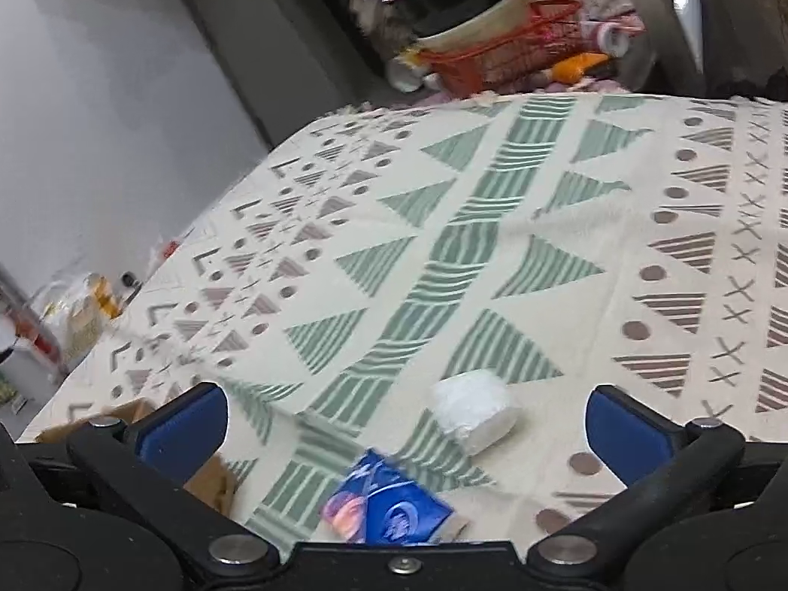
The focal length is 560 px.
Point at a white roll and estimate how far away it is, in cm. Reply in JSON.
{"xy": [477, 409], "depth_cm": 29.3}
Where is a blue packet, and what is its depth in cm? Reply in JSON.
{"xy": [389, 509], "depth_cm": 27.0}
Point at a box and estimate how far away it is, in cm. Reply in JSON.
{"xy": [212, 483], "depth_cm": 33.2}
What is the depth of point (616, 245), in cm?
37.1
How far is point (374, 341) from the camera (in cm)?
42.0
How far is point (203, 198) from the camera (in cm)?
166.3
